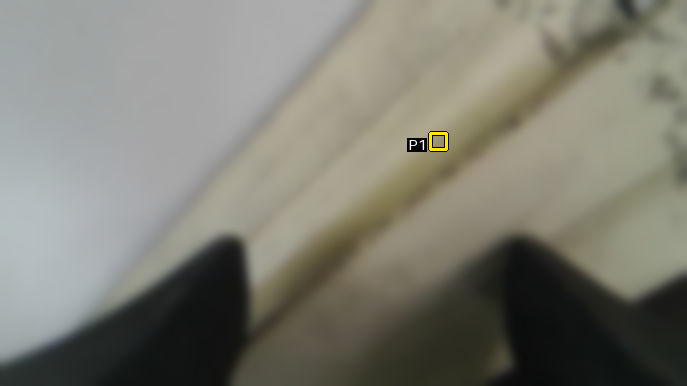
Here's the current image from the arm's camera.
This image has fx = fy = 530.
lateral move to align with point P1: right 1.7 cm
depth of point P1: 13.4 cm
